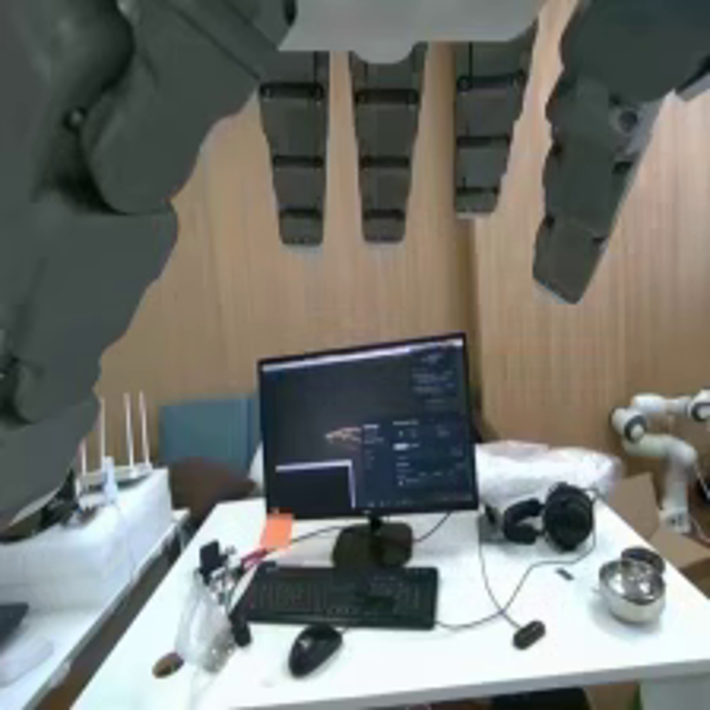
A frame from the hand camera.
<question>Set down on a tray, which would leave more free space on it, the dark monitor or the metal bowl seen at column 632, row 591?</question>
<answer>the metal bowl</answer>
<question>If a lid made to fit the metal bowl seen at column 632, row 591 were put over the dark monitor, would it be too small?</question>
<answer>yes</answer>
